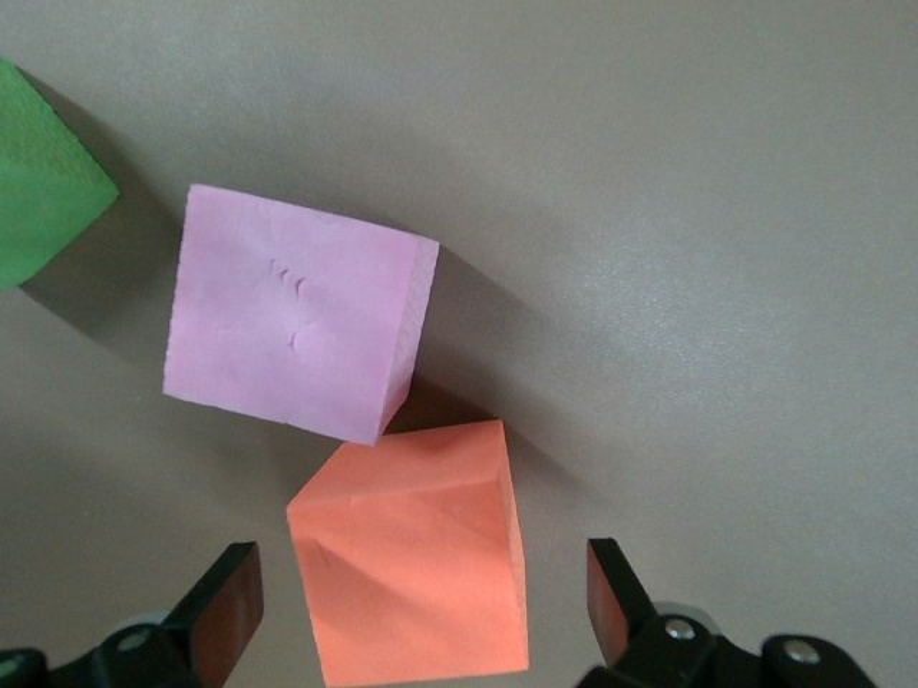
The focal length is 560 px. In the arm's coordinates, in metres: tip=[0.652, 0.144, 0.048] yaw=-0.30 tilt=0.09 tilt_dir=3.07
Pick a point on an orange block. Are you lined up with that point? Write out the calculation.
Orange block: pixel (406, 526)
Going straight down, the gripper lands at: (425, 548)
Error right in the image ≈ -0.005 m
Error up in the image ≈ 0.010 m
Image right, in the arm's axes = (cos(yaw), sin(yaw)) = (cos(-0.30), sin(-0.30)) = (0.955, -0.296)
Image up, in the arm's axes = (-sin(yaw), cos(yaw)) = (0.296, 0.955)
Move = error right × image right + error up × image up = -0.005 × (0.955, -0.296) + 0.010 × (0.296, 0.955) = (-0.002, 0.011) m
Target = tip + move = (0.652, 0.144) + (-0.002, 0.011) = (0.650, 0.155) m
Length of the move = √((-0.002)² + 0.011²) = 0.011 m
Lined up (within 0.02 m)? 0.011 < 0.02, so yes
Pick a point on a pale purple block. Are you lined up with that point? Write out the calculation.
Pale purple block: pixel (301, 304)
Going straight down, the gripper lands at: (425, 548)
Error right in the image ≈ -0.031 m
Error up in the image ≈ 0.073 m
Image right, in the arm's axes = (cos(yaw), sin(yaw)) = (cos(-0.30), sin(-0.30)) = (0.955, -0.296)
Image up, in the arm's axes = (-sin(yaw), cos(yaw)) = (0.296, 0.955)
Move = error right × image right + error up × image up = -0.031 × (0.955, -0.296) + 0.073 × (0.296, 0.955) = (-0.008, 0.079) m
Target = tip + move = (0.652, 0.144) + (-0.008, 0.079) = (0.644, 0.223) m
Length of the move = √((-0.008)² + 0.079²) = 0.079 m
Lined up (within 0.02 m)? 0.079 ≥ 0.02, so no
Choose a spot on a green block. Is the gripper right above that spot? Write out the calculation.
Green block: pixel (55, 189)
Going straight down, the gripper lands at: (425, 548)
Error right in the image ≈ -0.123 m
Error up in the image ≈ 0.110 m
Image right, in the arm's axes = (cos(yaw), sin(yaw)) = (cos(-0.30), sin(-0.30)) = (0.955, -0.296)
Image up, in the arm's axes = (-sin(yaw), cos(yaw)) = (0.296, 0.955)
Move = error right × image right + error up × image up = -0.123 × (0.955, -0.296) + 0.110 × (0.296, 0.955) = (-0.085, 0.141) m
Target = tip + move = (0.652, 0.144) + (-0.085, 0.141) = (0.567, 0.285) m
Length of the move = √((-0.085)² + 0.141²) = 0.165 m
Lined up (within 0.02 m)? 0.165 ≥ 0.02, so no
